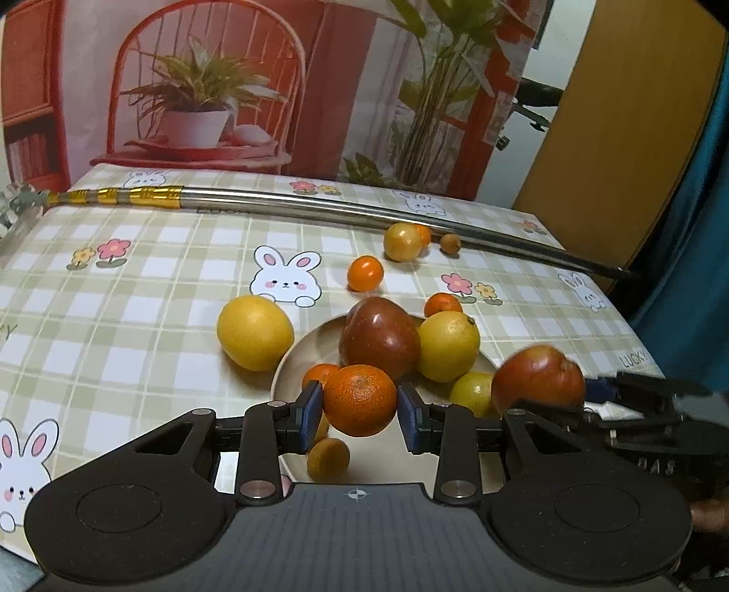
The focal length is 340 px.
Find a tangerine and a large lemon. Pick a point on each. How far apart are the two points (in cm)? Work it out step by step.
Tangerine: at (359, 400), depth ≈ 13.8 cm
Large lemon: at (254, 333), depth ≈ 22.2 cm
Offset across the image ≈ 7.3 cm
Depth offset = 22.2 - 13.8 = 8.4 cm
Distance = √(offset across the image² + depth offset²) = √(7.3² + 8.4²) = 11.1 cm
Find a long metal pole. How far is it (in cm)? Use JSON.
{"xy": [292, 211], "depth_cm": 40.8}
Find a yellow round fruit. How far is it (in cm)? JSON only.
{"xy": [402, 242], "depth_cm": 37.6}
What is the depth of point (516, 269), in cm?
46.1
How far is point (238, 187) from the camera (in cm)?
45.3
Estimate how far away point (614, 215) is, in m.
0.541
